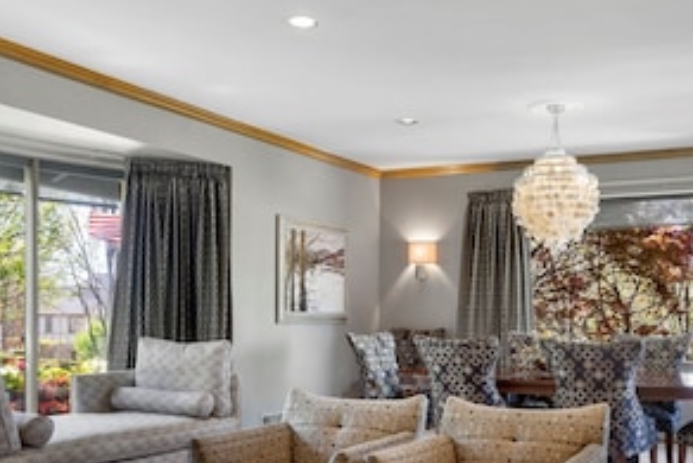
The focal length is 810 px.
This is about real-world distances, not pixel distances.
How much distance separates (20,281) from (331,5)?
3.21 meters

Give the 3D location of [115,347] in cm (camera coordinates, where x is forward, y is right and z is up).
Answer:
(605, -166, -86)

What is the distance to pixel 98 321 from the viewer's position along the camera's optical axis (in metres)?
6.24

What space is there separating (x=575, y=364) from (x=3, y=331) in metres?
3.82

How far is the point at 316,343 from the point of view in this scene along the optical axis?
23.4 feet

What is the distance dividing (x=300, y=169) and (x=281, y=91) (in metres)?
1.69

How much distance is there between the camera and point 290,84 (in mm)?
5220

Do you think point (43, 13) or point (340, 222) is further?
point (340, 222)

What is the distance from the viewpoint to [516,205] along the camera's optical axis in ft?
19.0

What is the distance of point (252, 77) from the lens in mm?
5107

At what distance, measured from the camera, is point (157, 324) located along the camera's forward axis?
6.02 metres

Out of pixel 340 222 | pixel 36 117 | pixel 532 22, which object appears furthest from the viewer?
pixel 340 222

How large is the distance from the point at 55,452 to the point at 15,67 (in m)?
2.11

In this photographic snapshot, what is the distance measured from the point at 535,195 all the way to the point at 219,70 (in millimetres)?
2240

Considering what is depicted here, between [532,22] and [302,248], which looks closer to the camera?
[532,22]

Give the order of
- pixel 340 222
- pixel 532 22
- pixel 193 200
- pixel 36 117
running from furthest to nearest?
pixel 340 222 → pixel 193 200 → pixel 36 117 → pixel 532 22

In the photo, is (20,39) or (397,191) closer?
(20,39)

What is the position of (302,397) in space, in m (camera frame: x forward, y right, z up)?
(3.90, -0.21, -0.81)

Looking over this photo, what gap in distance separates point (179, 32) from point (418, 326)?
4306 millimetres

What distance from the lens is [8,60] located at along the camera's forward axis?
4.70 m

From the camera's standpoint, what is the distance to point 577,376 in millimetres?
4487

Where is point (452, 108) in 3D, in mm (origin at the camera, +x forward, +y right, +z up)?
(5691, 747, 848)

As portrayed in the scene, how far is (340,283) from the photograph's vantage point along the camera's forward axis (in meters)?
7.49
